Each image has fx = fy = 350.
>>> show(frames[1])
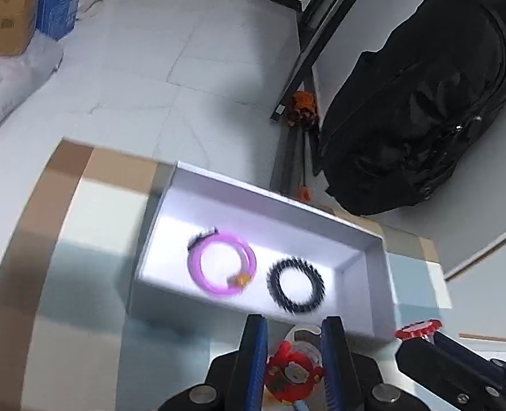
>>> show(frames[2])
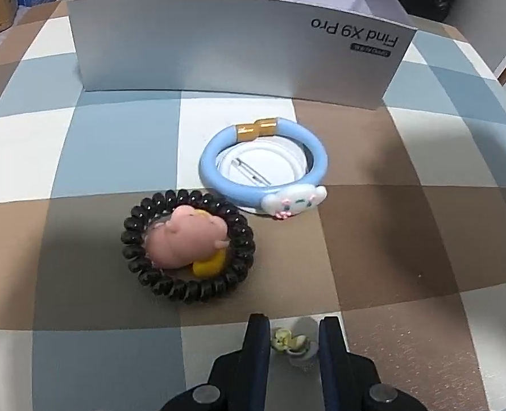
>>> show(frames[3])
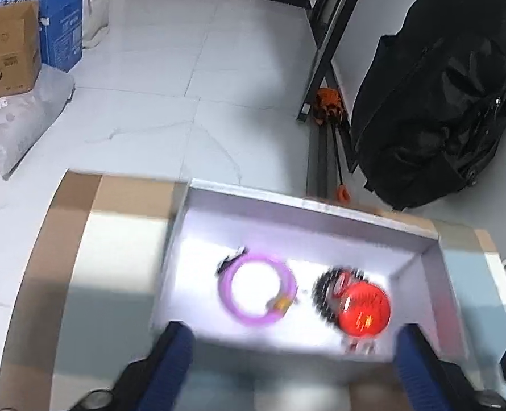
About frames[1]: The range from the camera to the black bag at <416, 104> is 0.444 meters.
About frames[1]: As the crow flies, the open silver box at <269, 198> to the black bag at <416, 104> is 0.315 meters.
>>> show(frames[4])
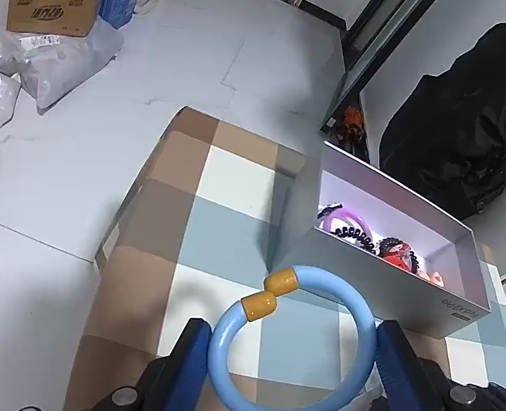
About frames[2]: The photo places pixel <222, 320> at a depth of 0.128 meters.
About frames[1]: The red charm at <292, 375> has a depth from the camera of 0.115 meters.
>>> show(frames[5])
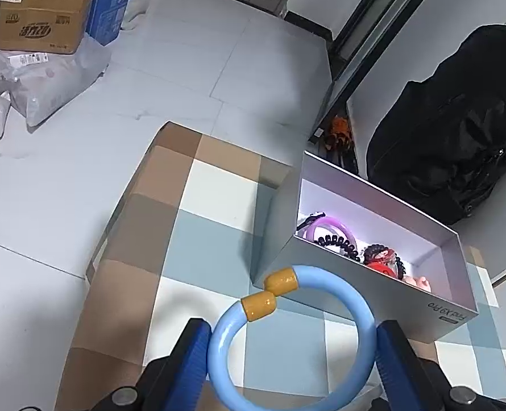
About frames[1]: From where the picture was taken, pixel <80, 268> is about 0.232 meters away.
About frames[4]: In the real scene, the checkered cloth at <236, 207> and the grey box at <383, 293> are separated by 0.131 meters, point to point.
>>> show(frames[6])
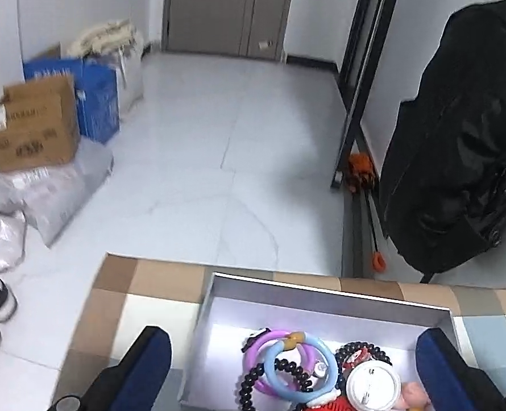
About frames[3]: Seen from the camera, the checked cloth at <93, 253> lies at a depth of 0.232 meters.
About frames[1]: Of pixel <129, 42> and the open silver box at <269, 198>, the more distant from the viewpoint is pixel <129, 42>.
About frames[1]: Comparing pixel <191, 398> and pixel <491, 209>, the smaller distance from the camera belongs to pixel <191, 398>.
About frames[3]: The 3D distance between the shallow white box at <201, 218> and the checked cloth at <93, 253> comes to 0.084 meters.
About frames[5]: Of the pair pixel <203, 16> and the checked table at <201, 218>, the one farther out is pixel <203, 16>.
